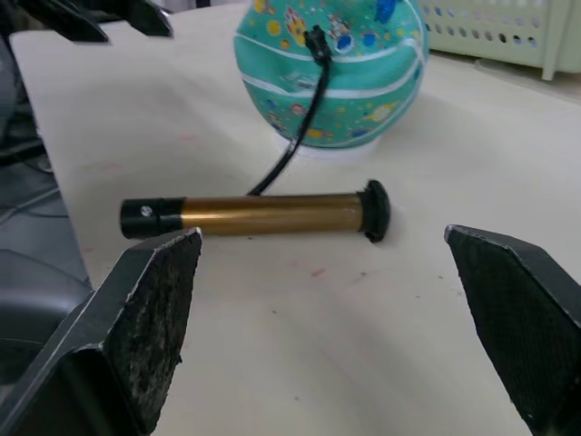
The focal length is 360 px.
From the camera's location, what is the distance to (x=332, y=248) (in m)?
0.256

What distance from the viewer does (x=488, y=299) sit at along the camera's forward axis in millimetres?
82

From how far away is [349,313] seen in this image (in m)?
0.216

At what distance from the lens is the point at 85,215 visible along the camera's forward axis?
0.292 m

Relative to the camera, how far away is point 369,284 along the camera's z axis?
9.10 inches

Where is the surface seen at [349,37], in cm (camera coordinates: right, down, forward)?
(4.7, -14.7, 29.2)

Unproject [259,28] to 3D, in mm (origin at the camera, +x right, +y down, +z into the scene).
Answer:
(-28, -161, 303)

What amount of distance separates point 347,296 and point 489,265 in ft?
0.490

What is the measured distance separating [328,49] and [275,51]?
0.171ft

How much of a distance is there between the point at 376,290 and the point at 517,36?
16.54 inches

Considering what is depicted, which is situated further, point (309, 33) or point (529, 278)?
point (309, 33)

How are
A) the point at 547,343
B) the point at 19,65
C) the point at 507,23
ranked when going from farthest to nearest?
1. the point at 19,65
2. the point at 507,23
3. the point at 547,343

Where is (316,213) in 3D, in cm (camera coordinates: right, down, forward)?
(1.7, -0.1, 24.6)

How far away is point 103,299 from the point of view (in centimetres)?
6.2

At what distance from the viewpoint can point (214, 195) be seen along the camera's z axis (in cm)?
30.4

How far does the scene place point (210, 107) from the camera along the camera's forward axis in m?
0.423

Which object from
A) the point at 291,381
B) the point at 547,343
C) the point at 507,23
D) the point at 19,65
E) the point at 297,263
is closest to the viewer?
the point at 547,343

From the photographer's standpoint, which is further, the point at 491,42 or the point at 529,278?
the point at 491,42

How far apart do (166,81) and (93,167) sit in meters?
0.199

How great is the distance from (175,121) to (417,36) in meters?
0.268

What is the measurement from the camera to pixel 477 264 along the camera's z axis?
87 millimetres

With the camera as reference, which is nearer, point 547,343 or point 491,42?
point 547,343

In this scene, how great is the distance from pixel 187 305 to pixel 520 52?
53.1 cm
